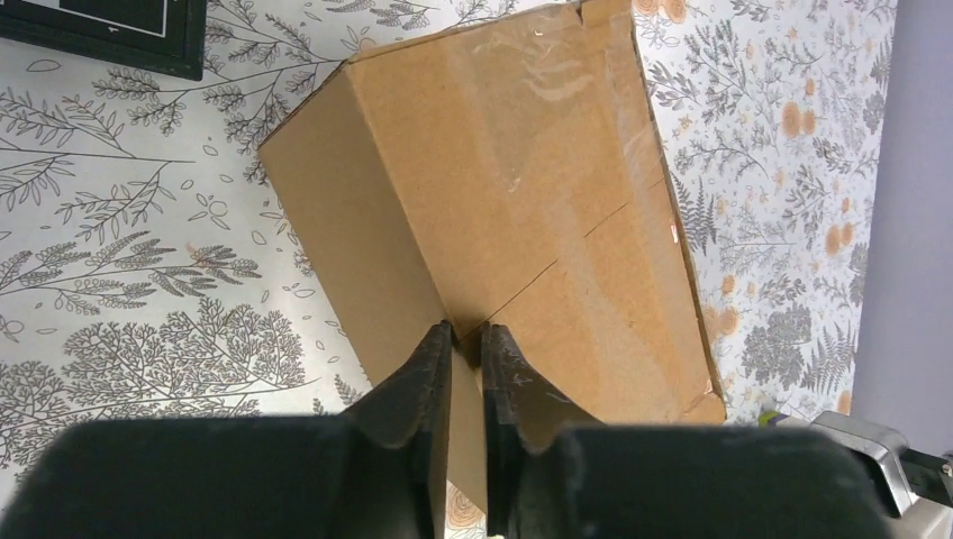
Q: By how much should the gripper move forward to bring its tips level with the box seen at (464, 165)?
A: Roughly 3.5 cm ahead of the tips.
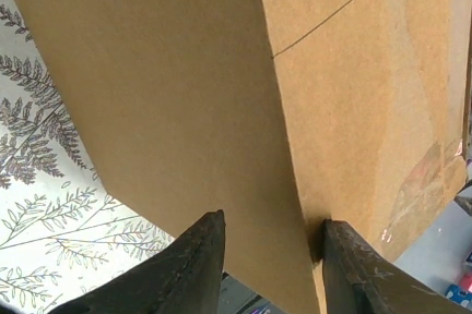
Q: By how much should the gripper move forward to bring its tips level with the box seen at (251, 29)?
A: Roughly 1.3 cm ahead of the tips.
